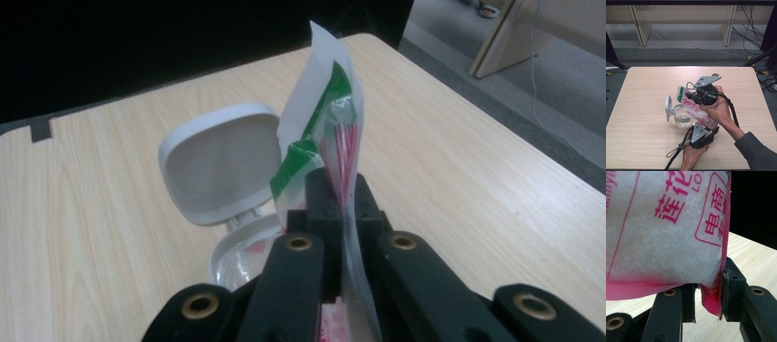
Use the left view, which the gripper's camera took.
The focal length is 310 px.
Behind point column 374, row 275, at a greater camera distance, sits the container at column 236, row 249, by 13.1 centimeters.
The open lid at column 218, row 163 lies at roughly 17.1 centimeters from the camera.
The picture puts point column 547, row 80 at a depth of 158.6 centimeters.
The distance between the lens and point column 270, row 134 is 17.9 centimeters.
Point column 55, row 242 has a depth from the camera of 29.9 centimeters.
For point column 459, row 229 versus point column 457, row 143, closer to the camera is point column 459, row 229.
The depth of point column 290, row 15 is 112.8 centimeters.
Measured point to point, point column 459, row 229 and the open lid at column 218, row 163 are 27.1 centimeters apart.
